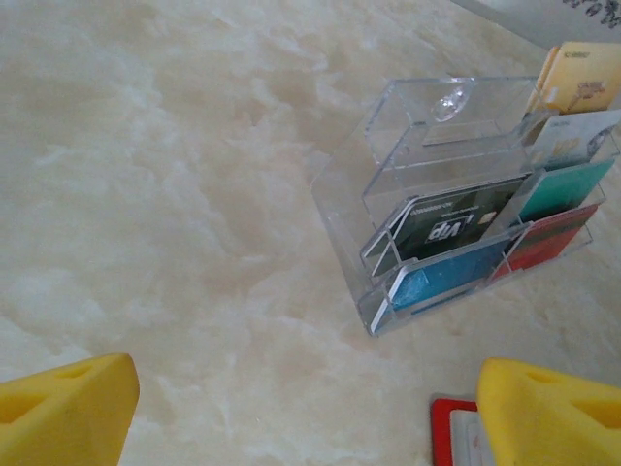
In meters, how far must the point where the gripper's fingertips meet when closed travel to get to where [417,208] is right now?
0.11

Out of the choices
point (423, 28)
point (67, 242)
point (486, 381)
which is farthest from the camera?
point (423, 28)

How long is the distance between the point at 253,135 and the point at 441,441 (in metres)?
0.21

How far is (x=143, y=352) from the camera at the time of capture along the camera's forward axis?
179 millimetres

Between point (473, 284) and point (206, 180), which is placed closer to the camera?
point (206, 180)

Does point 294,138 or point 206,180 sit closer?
point 206,180

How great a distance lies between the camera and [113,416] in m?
0.08

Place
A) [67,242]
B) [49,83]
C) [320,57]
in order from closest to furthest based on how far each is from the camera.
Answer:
[67,242] < [49,83] < [320,57]

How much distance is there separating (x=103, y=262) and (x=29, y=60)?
127 mm

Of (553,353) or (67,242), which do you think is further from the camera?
(553,353)

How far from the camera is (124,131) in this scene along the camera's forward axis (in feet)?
0.71

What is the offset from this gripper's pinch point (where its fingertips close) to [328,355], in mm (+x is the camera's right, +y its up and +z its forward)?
(13, -32, 118)

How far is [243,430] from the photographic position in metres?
0.18

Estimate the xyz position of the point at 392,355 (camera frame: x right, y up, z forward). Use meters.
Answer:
(0.052, -0.071, 0.225)

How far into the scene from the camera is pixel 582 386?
7.4 centimetres

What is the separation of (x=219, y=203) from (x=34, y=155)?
0.10 metres

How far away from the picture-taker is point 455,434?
22.1cm

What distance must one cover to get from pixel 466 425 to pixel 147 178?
23.5cm

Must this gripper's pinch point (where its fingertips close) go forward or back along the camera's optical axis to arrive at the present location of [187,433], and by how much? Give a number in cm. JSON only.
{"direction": "forward", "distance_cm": 8.0}

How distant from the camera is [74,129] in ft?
0.68

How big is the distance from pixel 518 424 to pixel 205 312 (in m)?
0.15

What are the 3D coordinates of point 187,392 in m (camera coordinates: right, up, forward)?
(-0.055, -0.074, 0.180)

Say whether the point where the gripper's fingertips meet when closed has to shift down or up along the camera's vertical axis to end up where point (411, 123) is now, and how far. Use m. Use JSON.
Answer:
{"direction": "up", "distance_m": 0.082}

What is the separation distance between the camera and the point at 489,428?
89 mm

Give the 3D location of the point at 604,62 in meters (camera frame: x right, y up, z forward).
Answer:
(0.179, 0.103, 0.225)

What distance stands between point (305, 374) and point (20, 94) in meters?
0.21

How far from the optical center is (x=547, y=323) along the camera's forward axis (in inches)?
11.04
